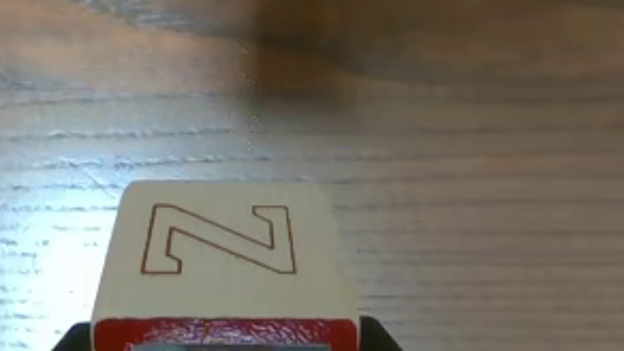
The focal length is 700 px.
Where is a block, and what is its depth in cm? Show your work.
Position in the image: (227, 307)
Edge pixels: (92, 341), (357, 341)
Apparent size = 357 - 92 = 265 px
Physical size ≈ 2.9 cm
Depth = focal length * physical size / apparent size = 700 * 2.9 / 265 = 7.7 cm
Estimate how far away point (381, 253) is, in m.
0.153
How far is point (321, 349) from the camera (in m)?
0.076
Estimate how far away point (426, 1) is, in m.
0.140
